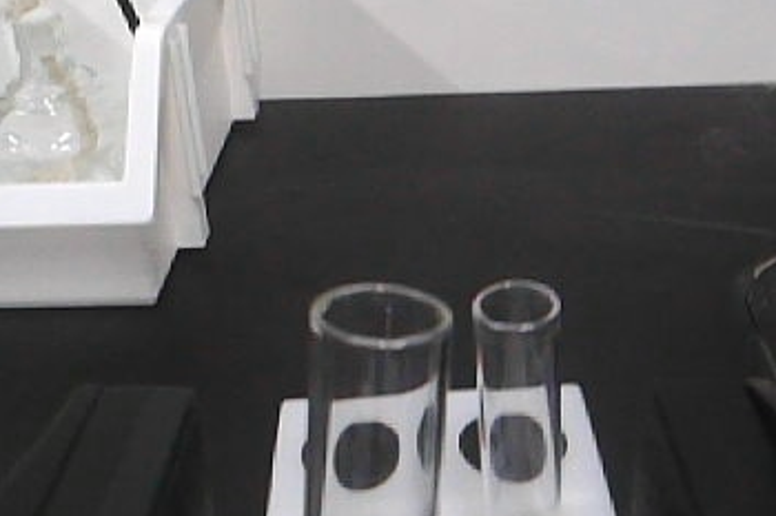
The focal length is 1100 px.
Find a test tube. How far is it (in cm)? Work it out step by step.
Pixel: (382, 335)
Edges: (307, 508), (436, 512)
Span in the image = √((436 - 307)² + (512 - 508)²) = 129 px
Actual span ≈ 1.6 cm
Depth = focal length · actual span / span in the image = 1100 · 1.6 / 129 = 13.6 cm
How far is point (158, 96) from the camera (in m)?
0.425
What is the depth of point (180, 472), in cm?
9.9
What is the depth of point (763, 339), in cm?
42.1
